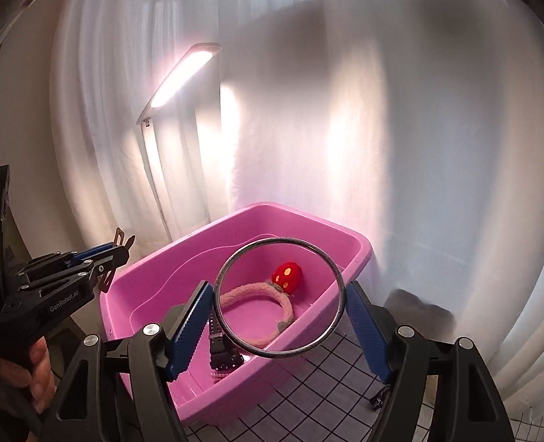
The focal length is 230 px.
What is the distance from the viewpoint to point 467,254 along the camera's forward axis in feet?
0.756

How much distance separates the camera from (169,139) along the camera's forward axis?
1.643 ft

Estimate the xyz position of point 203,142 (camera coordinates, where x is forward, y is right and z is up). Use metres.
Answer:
(0.502, -0.165, 0.189)

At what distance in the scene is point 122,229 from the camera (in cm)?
55.7

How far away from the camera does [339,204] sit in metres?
0.358

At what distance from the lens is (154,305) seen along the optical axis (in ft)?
1.074

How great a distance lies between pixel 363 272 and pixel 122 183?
58.9 centimetres

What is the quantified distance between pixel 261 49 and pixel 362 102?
21.3 cm

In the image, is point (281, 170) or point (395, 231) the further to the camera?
point (281, 170)

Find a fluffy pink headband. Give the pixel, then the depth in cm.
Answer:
[255, 288], 44.8 cm

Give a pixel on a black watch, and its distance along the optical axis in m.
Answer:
(221,348), 0.296 m

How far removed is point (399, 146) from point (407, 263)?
0.206 meters

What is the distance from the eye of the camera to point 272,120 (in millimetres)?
370

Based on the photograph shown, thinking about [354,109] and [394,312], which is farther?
[394,312]

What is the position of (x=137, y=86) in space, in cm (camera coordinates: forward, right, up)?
(41.1, -33.6, 33.9)

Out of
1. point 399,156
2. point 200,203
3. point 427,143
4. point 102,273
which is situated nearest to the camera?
point 102,273

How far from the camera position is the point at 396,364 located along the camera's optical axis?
0.055m

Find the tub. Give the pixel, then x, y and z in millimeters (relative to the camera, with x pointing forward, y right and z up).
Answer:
(296, 213), at (397, 43, 13)

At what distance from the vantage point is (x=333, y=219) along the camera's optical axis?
38.8 cm

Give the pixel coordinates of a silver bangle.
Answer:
[277,239]

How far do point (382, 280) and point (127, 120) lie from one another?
2.043 feet
